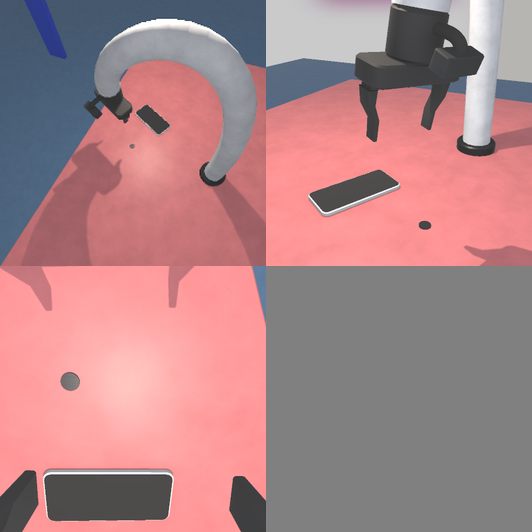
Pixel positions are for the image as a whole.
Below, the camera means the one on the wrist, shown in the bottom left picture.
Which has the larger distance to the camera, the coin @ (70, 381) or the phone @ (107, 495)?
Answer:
The phone.
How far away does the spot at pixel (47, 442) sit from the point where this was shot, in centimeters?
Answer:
30.1 cm.
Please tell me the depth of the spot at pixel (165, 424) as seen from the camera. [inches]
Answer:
11.9 in.
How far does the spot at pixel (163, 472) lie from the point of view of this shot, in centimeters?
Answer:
31.9 cm.
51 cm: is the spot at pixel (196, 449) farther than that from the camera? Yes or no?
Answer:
No.
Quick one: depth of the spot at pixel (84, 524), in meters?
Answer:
0.351 m.
